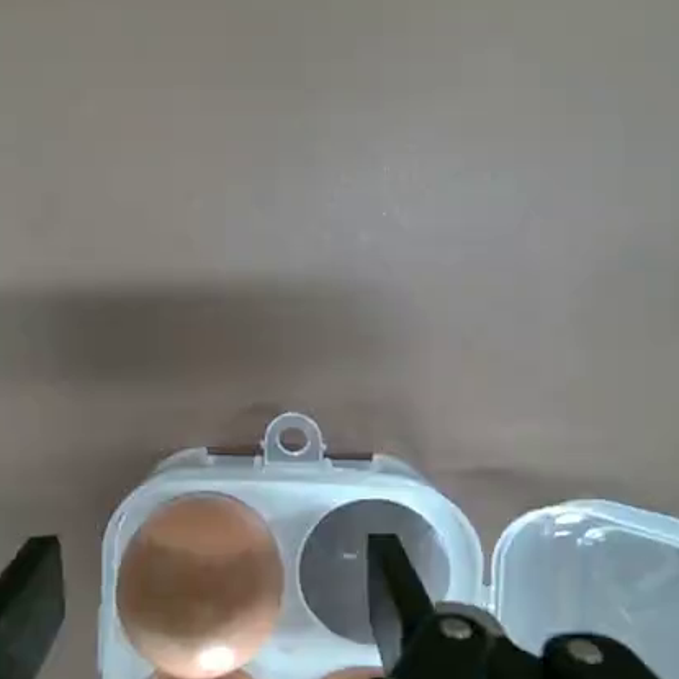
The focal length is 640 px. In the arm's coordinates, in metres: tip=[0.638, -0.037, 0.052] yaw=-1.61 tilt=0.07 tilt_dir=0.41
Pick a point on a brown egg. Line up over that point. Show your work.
Brown egg: pixel (205, 563)
Going straight down, the gripper lands at: (220, 544)
Error right in the image ≈ -0.004 m
Error up in the image ≈ -0.004 m
Image right, in the arm's axes = (cos(yaw), sin(yaw)) = (cos(-1.61), sin(-1.61)) = (-0.039, -0.999)
Image up, in the arm's axes = (-sin(yaw), cos(yaw)) = (0.999, -0.039)
Move = error right × image right + error up × image up = -0.004 × (-0.039, -0.999) + (-0.004) × (0.999, -0.039) = (-0.004, 0.004) m
Goal = tip + move = (0.638, -0.037) + (-0.004, 0.004) = (0.634, -0.033) m
Length of the move = √((-0.004)² + 0.004²) = 0.006 m
Already lined up (within 0.02 m)? 0.006 < 0.02, so yes
